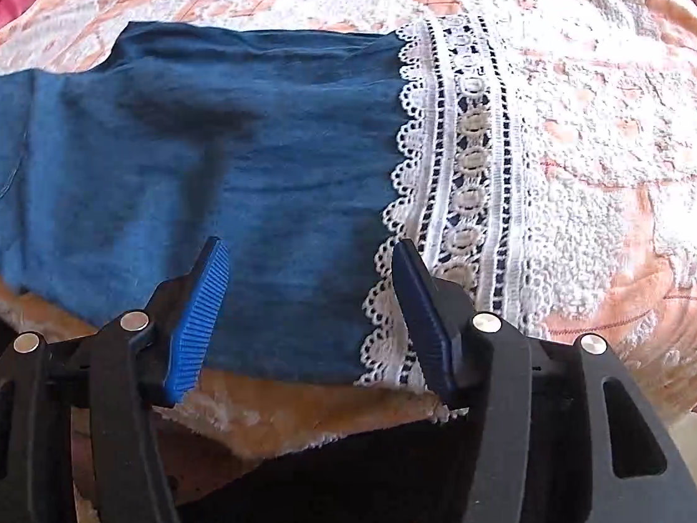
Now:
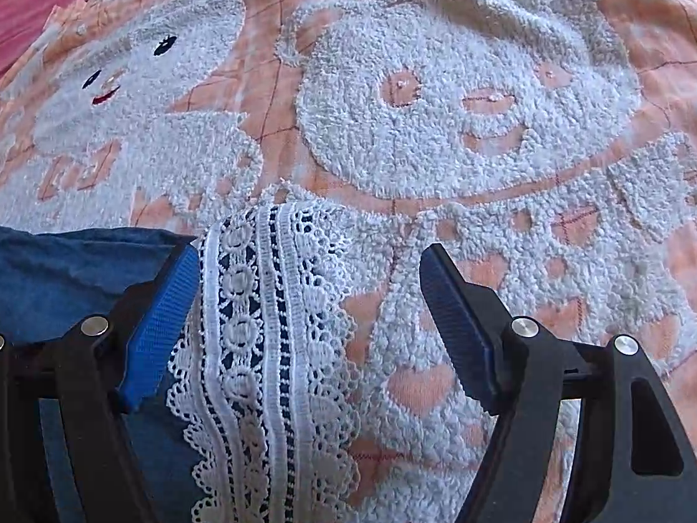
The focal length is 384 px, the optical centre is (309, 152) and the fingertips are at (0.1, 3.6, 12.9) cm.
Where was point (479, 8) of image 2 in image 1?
out of view
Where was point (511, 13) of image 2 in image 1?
out of view
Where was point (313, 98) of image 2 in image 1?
out of view
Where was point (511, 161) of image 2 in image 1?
[591, 53]
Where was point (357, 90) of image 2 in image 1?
out of view
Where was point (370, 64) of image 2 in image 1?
out of view
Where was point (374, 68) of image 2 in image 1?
out of view
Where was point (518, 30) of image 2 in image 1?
out of view
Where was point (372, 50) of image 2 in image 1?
out of view
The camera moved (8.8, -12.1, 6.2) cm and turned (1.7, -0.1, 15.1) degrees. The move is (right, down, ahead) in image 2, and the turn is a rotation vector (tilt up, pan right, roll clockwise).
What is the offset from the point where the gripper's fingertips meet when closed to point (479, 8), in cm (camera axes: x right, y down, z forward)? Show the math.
Same point in image 1: out of view, so can't triangulate
Depth by eye ≈ 20.8 cm
Right of the camera ≈ 10.5 cm
Down from the camera ≈ -8.9 cm
Offset = (right, down, depth) - fingertips = (10.5, -8.9, 20.8) - (0.1, 3.6, 12.9) = (10.4, -12.5, 7.9) cm
Would the fingertips close on that exact spot? no
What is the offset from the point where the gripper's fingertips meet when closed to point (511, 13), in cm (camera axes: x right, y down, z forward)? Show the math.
Same point in image 1: out of view, so can't triangulate
Depth by eye ≈ 19.5 cm
Right of the camera ≈ 12.1 cm
Down from the camera ≈ -8.3 cm
Offset = (right, down, depth) - fingertips = (12.1, -8.3, 19.5) - (0.1, 3.6, 12.9) = (12.0, -11.9, 6.6) cm
Would the fingertips close on that exact spot? no
